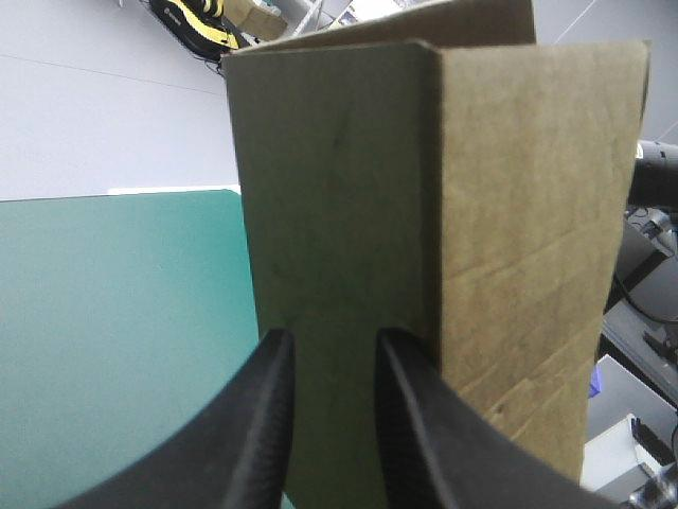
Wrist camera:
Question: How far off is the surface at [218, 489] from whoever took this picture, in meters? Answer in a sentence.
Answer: The z-distance from the camera to the surface at [218, 489] is 0.061 meters.

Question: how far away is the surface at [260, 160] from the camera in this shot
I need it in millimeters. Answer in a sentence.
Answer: Looking through the camera, the surface at [260, 160] is about 148 millimeters away.

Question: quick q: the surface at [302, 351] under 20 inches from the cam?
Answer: yes

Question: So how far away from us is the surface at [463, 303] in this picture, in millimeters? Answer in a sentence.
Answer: The surface at [463, 303] sits 114 millimeters from the camera.

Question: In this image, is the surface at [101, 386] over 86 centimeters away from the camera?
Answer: no

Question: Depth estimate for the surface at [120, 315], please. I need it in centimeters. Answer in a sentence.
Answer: From the lens, the surface at [120, 315] is about 59.6 centimeters away.

